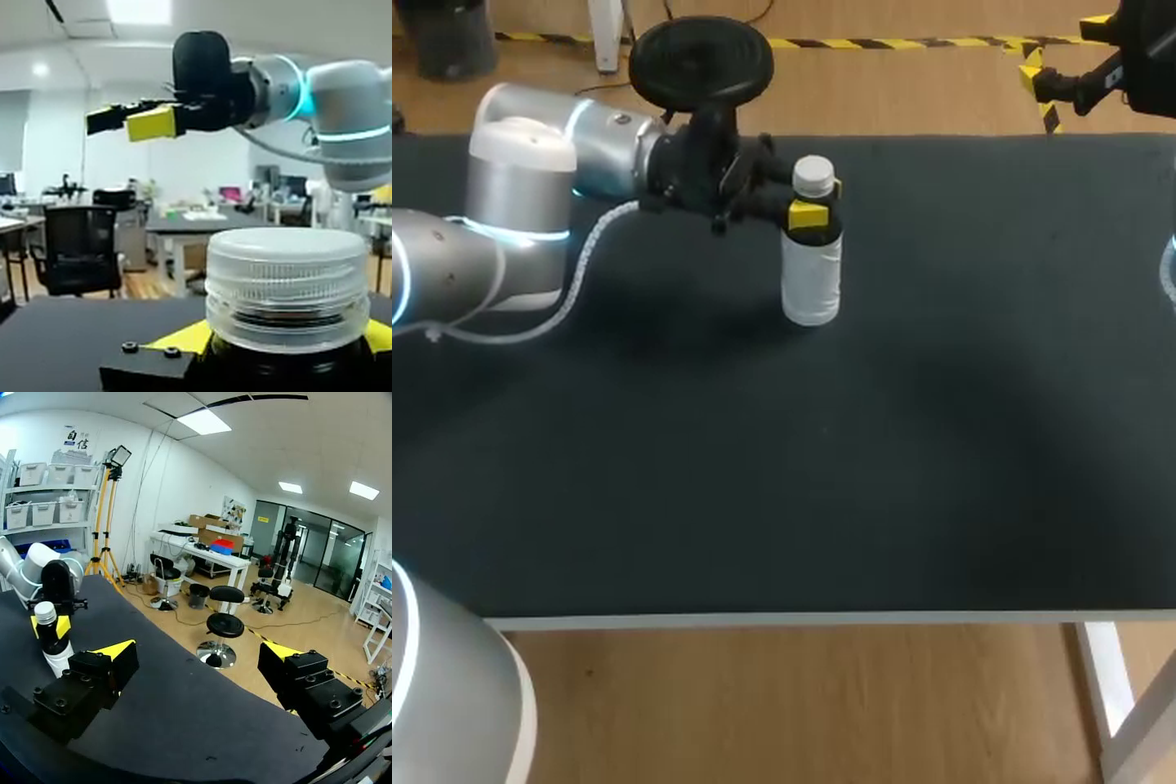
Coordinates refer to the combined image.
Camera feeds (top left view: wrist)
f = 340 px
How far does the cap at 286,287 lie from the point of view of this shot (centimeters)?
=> Maybe 8.7 cm.
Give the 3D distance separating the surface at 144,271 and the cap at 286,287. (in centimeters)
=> I get 322.1 cm.
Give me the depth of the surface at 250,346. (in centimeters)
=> It's roughly 9.1 cm from the lens.
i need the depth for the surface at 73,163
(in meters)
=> Estimated at 3.866 m.
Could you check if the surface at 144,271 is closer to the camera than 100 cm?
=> no
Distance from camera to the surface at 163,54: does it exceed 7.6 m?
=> no
